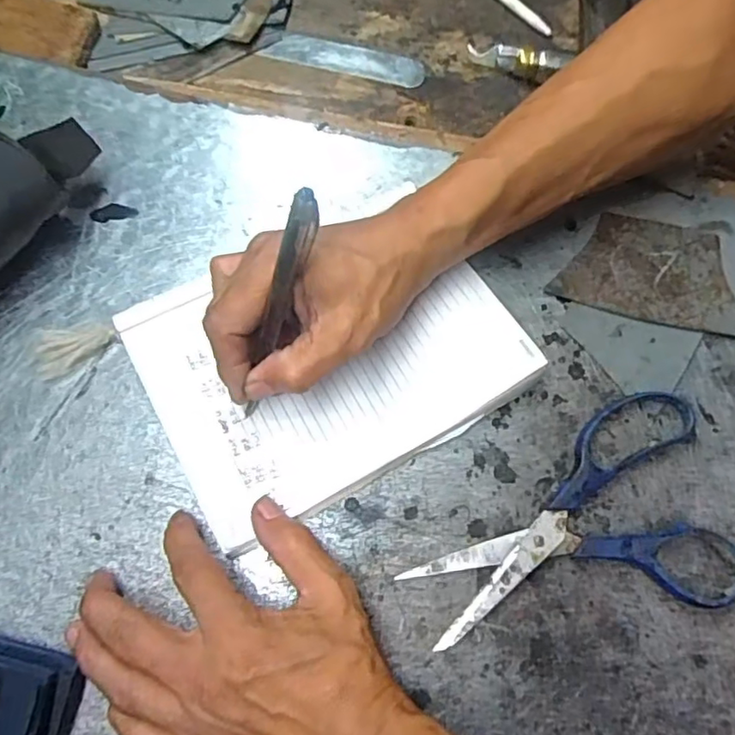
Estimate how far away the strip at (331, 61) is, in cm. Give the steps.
Edges: (271, 44), (425, 78)
Physical span across the line of sight ≈ 11.9 cm
Span in the image = sqrt((425 - 271)^2 + (78 - 44)^2) = 158 px
Focal length ≈ 600 px
Depth = focal length * physical span / span in the image = 600 * 11.9 / 158 = 45.2 cm
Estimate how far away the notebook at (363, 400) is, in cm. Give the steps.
Edges: (168, 442), (485, 283)
Physical span across the line of sight ≈ 19.8 cm
Span in the image = sqrt((485 - 168)^2 + (442 - 283)^2) = 355 px
Depth = focal length * physical span / span in the image = 600 * 19.8 / 355 = 33.5 cm
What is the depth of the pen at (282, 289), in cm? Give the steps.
Edges: (309, 188), (254, 366)
Physical span across the line of sight ≈ 9.0 cm
Span in the image = sqrt((309 - 254)^2 + (366 - 188)^2) = 186 px
Depth = focal length * physical span / span in the image = 600 * 9.0 / 186 = 29.0 cm
